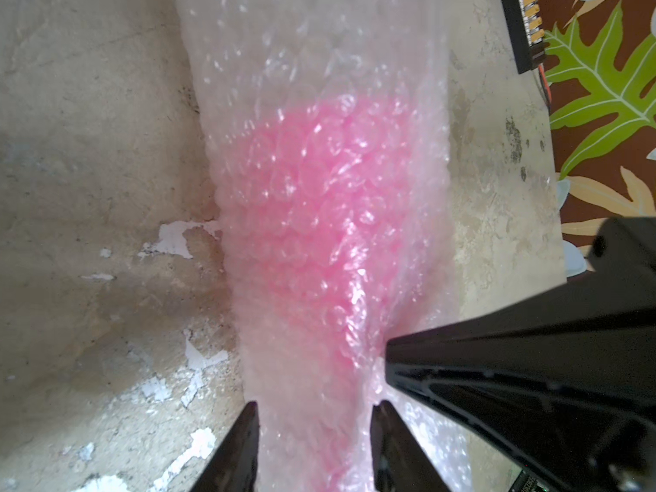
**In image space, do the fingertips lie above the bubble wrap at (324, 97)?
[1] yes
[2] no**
2

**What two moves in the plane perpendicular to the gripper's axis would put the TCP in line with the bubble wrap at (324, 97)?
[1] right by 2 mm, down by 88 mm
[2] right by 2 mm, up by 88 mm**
2

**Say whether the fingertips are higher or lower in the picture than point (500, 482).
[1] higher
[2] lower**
1

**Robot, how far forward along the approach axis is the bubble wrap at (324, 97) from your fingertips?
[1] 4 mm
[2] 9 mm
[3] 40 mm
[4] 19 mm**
3

